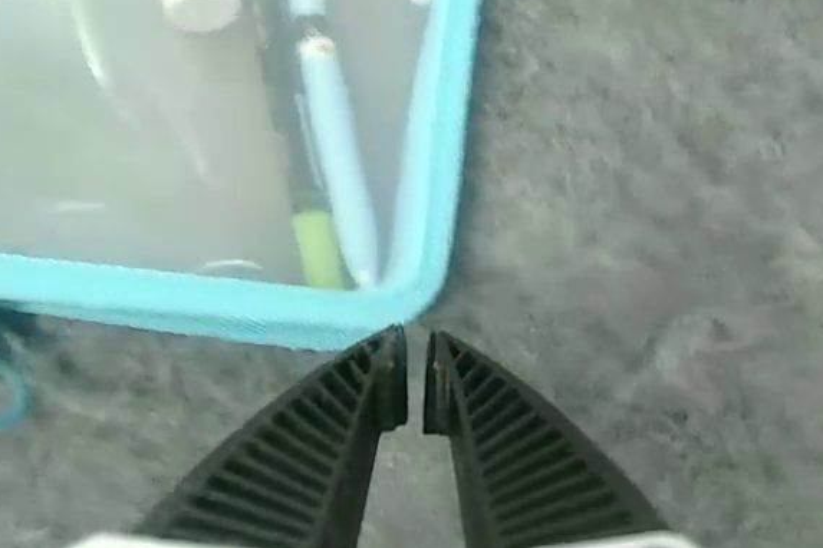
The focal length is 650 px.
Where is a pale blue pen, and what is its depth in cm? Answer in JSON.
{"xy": [326, 101], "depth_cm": 19.5}
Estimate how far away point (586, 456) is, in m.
0.10
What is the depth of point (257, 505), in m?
0.09
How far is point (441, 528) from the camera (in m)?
0.17
